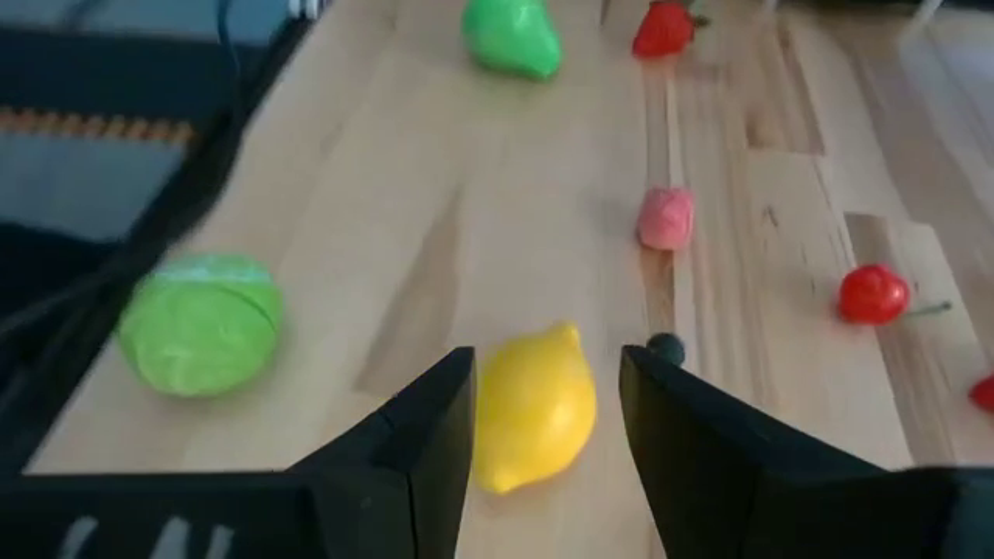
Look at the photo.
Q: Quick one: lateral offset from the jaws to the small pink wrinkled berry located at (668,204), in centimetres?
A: 6.0 right
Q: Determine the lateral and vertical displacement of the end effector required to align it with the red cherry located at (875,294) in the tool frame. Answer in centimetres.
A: 14.0 right and 2.1 down
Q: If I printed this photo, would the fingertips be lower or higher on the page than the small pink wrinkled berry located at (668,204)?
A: Lower.
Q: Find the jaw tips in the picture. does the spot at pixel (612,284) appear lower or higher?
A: Higher.
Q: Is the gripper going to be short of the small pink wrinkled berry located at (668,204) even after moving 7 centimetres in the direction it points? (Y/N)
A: Y.
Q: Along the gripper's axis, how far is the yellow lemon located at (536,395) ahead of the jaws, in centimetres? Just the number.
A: 3.9
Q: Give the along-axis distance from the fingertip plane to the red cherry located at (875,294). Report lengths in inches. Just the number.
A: 3.8
